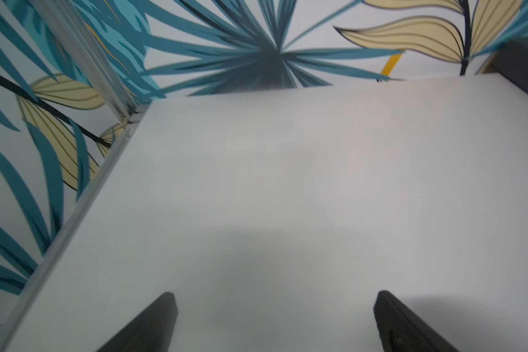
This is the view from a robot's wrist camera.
> From the wrist camera view, is the silver aluminium edge rail at (76, 210) on the gripper's left side? Answer yes or no.
yes
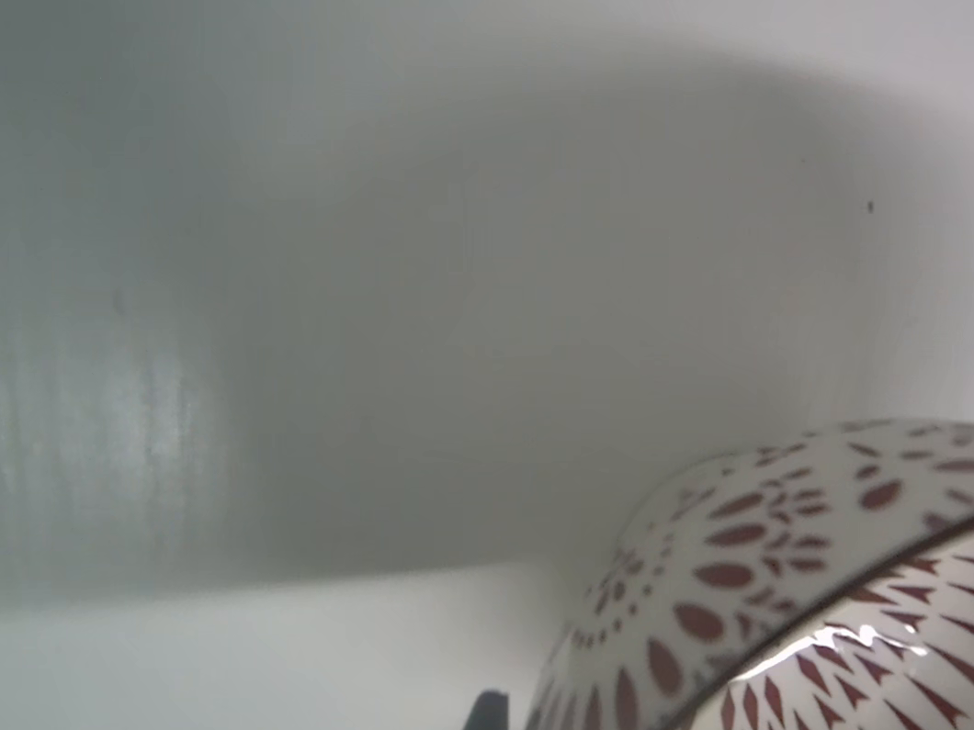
> From the wrist camera view, is the bowl at (911, 627) on the gripper's left side? Answer yes or no.
no
